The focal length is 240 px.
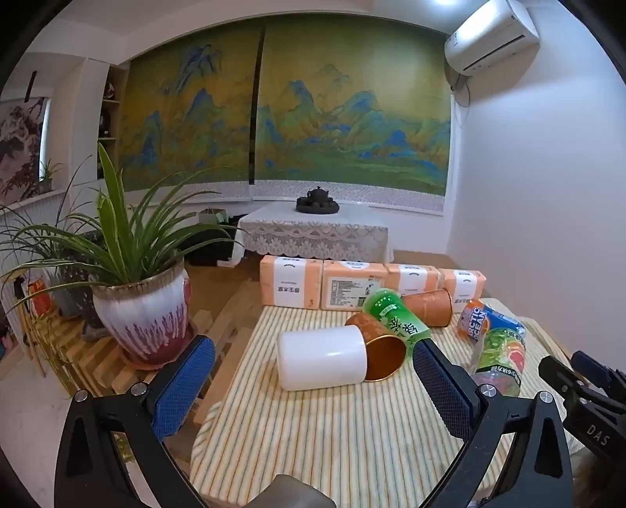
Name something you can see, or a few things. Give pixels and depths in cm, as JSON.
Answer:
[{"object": "blue Arctic Ocean cup", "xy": [488, 320], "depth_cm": 32.2}, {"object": "gold-lined orange cup", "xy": [381, 347], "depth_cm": 30.6}, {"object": "potted plant", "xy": [141, 308], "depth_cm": 23.4}, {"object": "striped cloth", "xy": [313, 430], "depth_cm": 21.7}, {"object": "green cup", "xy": [395, 317], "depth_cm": 33.4}, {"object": "white cup", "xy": [321, 359], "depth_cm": 24.7}]

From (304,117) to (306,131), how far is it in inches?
4.45

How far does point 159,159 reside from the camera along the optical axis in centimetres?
164.2

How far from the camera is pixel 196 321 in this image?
1.369 feet

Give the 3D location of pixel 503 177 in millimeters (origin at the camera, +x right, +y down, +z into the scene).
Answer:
(1119, -522, 1025)

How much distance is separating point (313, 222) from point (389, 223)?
899 millimetres

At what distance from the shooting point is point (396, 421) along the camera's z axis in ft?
0.738

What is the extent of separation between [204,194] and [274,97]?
36.93 inches

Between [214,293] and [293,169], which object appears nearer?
[214,293]

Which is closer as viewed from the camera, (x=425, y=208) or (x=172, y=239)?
(x=172, y=239)

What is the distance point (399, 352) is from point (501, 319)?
206 millimetres

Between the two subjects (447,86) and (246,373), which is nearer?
(246,373)

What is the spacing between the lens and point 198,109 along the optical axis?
1478mm

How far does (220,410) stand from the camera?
0.745 ft

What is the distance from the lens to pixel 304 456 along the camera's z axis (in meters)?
0.185

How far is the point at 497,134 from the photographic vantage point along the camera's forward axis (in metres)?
0.994

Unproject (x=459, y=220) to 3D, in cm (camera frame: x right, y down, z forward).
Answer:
(111.9, -34.9, 160.0)

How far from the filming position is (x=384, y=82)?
1356 millimetres
